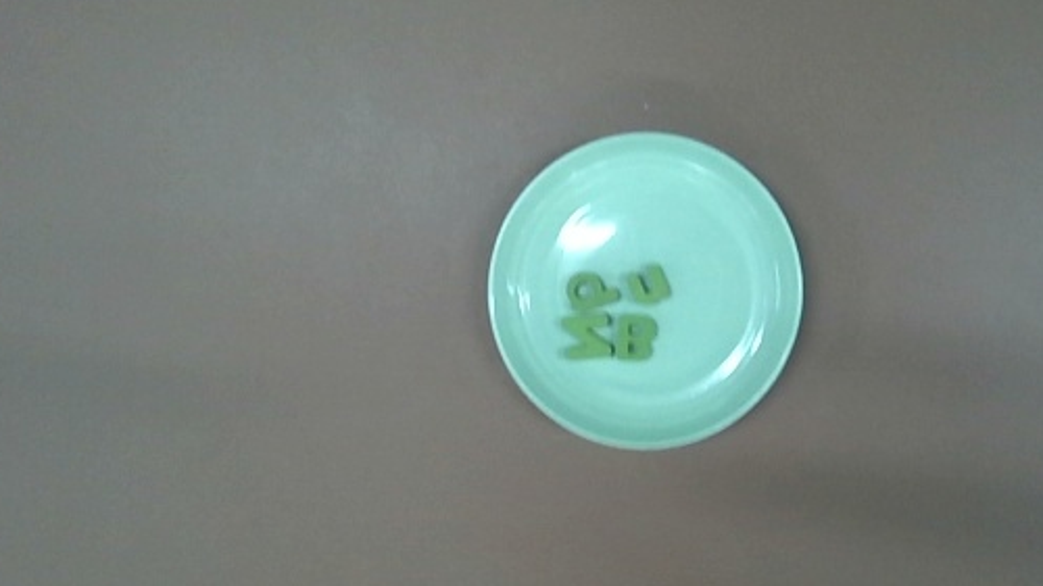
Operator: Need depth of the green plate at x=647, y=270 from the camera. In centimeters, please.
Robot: approximately 53.0 cm
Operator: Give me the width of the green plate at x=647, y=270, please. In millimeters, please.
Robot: approximately 199 mm
